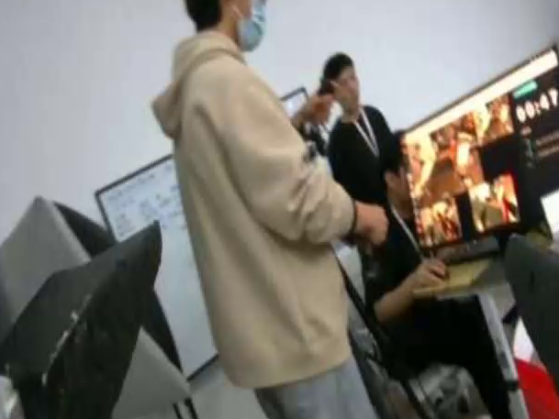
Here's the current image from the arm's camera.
**Question:** how far is it the whiteboard @ (147, 203) to the large monitor @ (491, 167)
Use metres. Format: JSON
**Answer:** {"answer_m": 1.84}

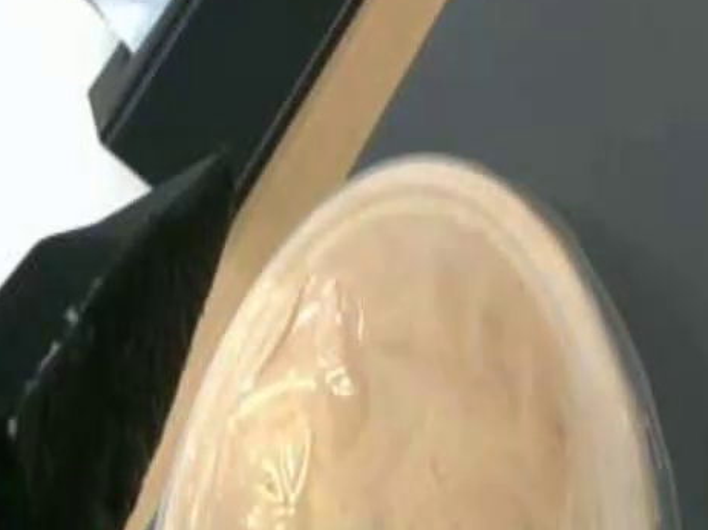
**Question:** how far is it the point at (553, 25) to the black tissue box @ (239, 3)
Use metres. Format: JSON
**Answer:** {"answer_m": 0.23}

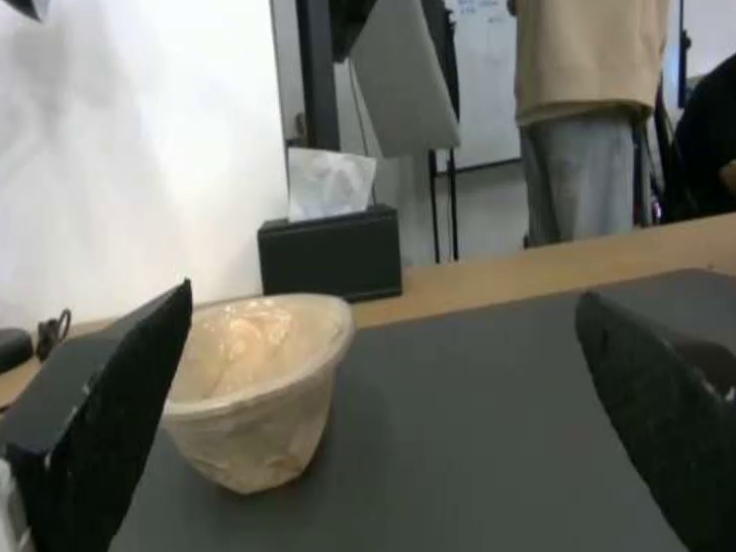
**Question:** how far is it the mat @ (471, 444) to the tissue box @ (330, 250)
Use metres. Format: JSON
**Answer:** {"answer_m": 0.37}

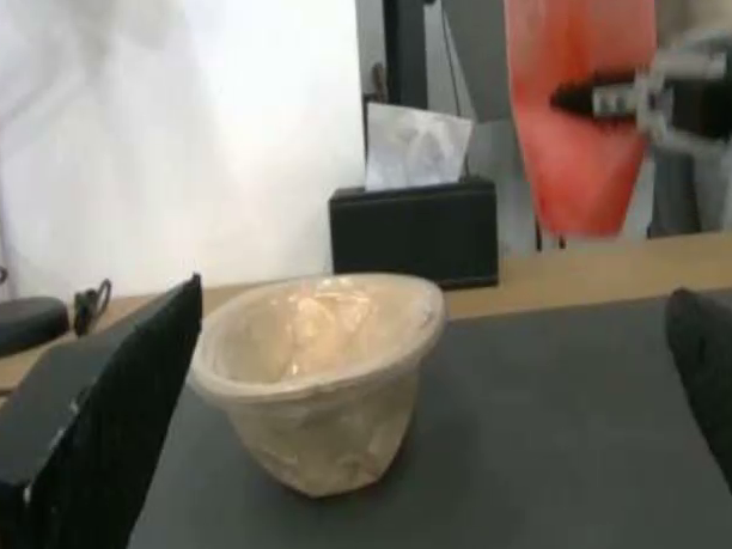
**Question:** how far is it the point at (476, 416) to the bowl @ (324, 389)
Use metres. Format: JSON
**Answer:** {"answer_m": 0.17}

